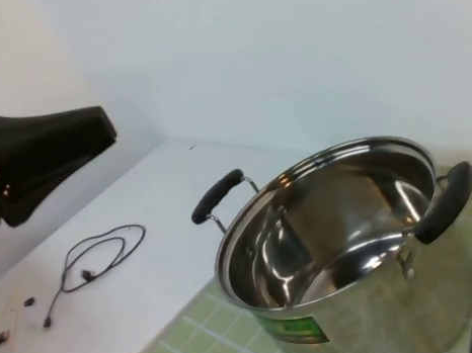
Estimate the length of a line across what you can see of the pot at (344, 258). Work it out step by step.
Physical span ≈ 21.4 cm
Edge pixels: (228, 298), (459, 240)
Span in the image = √((459 − 228)² + (298 − 240)²) = 238 px
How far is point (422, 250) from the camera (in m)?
0.50
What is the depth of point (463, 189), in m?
0.46
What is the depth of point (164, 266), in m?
0.94
